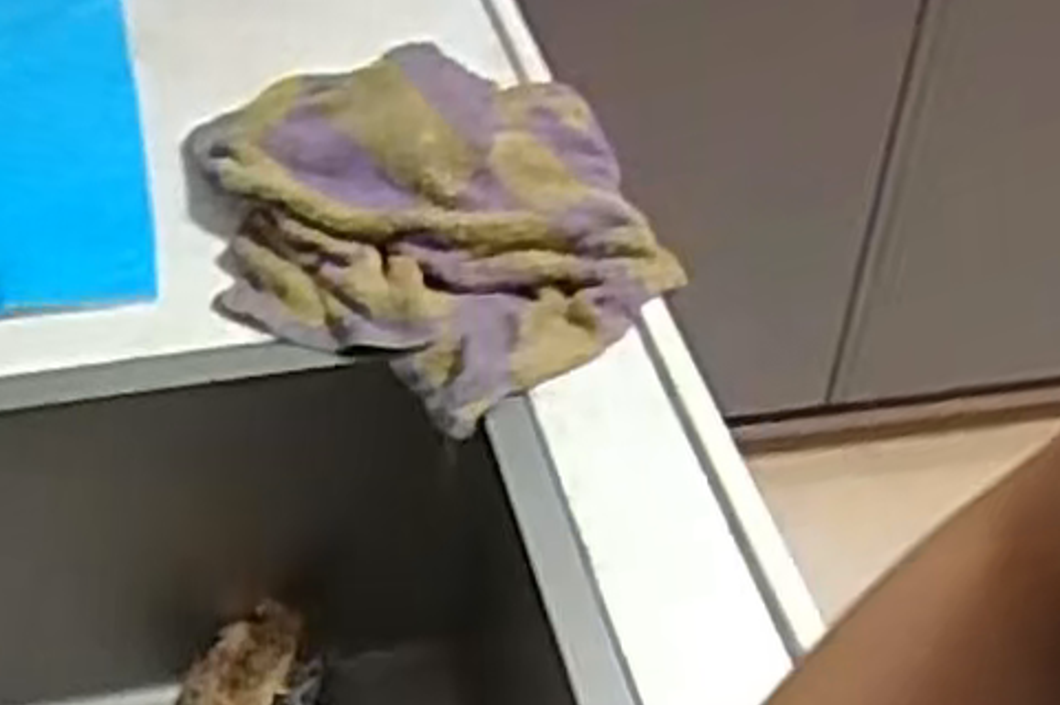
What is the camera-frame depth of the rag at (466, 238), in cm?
73.8
